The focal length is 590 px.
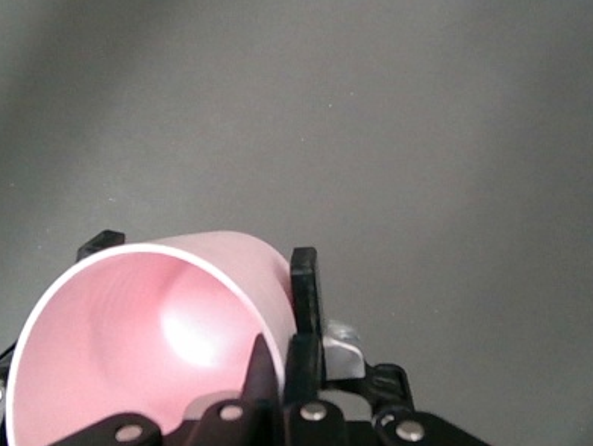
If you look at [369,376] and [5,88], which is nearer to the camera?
[369,376]

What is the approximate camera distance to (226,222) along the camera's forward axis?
599mm

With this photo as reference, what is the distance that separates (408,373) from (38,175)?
43.7cm

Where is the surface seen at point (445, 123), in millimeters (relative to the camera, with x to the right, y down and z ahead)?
(139, -93, 539)

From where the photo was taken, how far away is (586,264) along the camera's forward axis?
57.1 cm

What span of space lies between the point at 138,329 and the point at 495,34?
424 millimetres

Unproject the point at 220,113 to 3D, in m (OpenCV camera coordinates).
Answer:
(-0.073, -0.106, 0.560)

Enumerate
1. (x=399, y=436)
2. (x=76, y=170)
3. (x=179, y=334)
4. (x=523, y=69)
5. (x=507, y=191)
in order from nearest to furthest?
(x=399, y=436), (x=179, y=334), (x=523, y=69), (x=507, y=191), (x=76, y=170)

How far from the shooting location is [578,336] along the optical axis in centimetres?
59.9

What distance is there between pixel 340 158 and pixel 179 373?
14.50 inches

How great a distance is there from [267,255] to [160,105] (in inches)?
15.33

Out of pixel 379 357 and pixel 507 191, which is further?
pixel 379 357

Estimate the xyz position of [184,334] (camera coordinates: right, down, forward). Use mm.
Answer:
(-43, 42, 231)

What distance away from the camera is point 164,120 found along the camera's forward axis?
1.867 feet

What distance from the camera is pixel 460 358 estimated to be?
623 millimetres

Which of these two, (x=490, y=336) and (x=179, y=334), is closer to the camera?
(x=179, y=334)

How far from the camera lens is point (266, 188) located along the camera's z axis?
0.582m

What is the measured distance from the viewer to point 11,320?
670 millimetres

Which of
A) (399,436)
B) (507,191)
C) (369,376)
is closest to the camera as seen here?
(399,436)

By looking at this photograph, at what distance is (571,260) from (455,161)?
0.502ft

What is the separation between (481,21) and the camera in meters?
0.502

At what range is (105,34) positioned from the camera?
546 millimetres

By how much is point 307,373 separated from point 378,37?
1.419 feet
